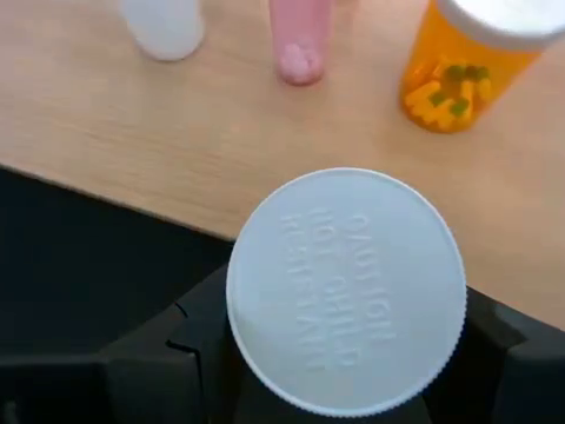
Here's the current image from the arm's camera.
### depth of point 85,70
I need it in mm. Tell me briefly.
Maybe 191 mm.

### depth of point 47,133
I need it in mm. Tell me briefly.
Maybe 183 mm.

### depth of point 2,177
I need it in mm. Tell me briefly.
Maybe 219 mm.

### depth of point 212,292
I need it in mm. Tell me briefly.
Maybe 81 mm.

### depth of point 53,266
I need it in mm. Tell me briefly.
Maybe 203 mm.

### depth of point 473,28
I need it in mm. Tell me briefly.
Maybe 105 mm.

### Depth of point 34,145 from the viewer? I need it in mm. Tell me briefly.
Estimated at 181 mm.

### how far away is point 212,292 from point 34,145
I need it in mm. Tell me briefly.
Estimated: 150 mm.

